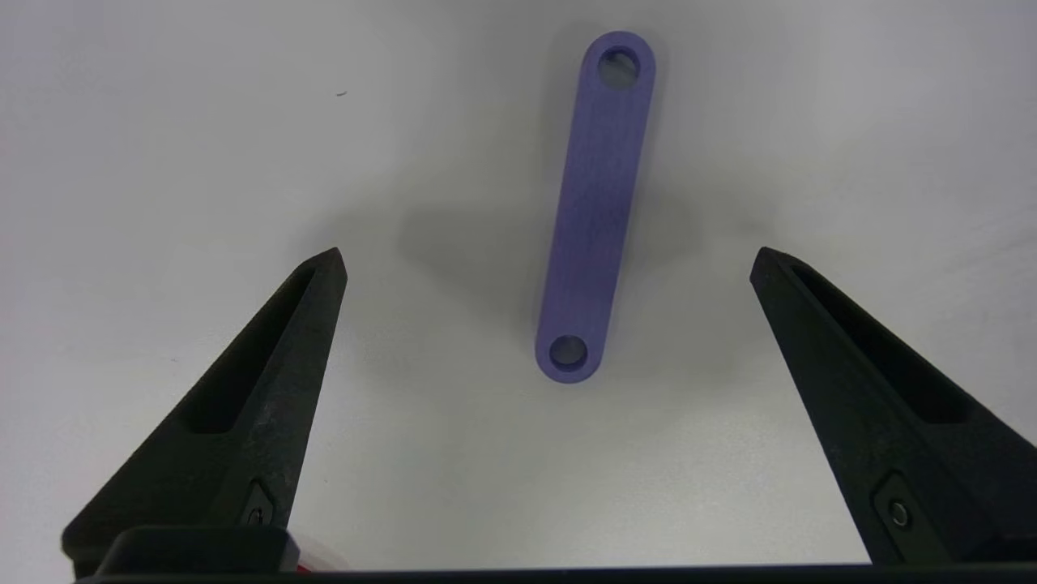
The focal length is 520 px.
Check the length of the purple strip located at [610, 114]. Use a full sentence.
The actual length of the purple strip located at [610, 114] is close to 0.088 metres.
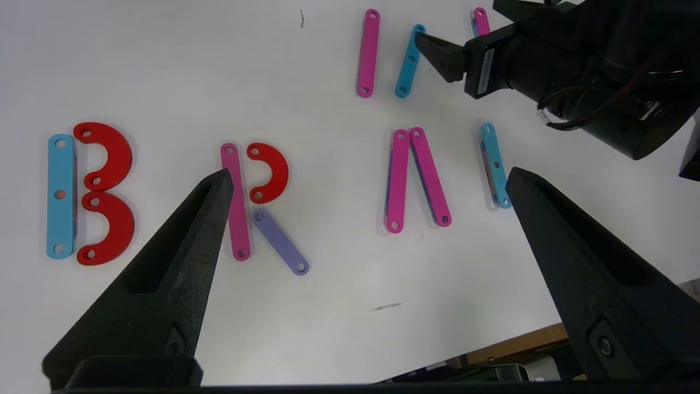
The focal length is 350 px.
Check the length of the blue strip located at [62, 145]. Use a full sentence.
The actual length of the blue strip located at [62, 145] is close to 0.121 metres.
